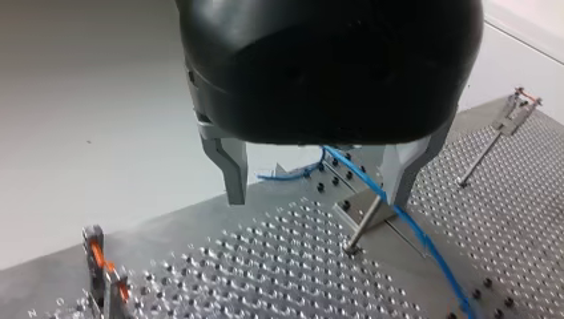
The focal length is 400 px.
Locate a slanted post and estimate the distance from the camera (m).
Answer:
(362, 227), 0.439 m

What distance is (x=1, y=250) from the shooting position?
41.29 inches

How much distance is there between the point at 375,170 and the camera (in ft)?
1.955

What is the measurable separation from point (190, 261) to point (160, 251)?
0.030 metres

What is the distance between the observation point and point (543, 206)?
0.663 meters

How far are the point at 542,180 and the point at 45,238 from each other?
1.194 meters

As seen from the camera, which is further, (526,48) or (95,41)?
(95,41)

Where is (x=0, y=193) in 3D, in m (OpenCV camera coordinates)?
(-0.829, 0.062, 1.174)

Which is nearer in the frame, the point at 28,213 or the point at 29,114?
the point at 28,213

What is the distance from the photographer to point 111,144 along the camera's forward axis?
1.452 m

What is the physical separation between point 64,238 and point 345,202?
938mm

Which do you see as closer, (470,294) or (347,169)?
(470,294)

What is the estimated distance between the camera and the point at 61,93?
1579mm

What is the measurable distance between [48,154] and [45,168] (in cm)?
6.3

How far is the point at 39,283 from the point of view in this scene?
0.333m

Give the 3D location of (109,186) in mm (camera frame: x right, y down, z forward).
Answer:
(-570, 47, 1307)

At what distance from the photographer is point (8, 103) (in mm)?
1456

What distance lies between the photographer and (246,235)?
0.433 m
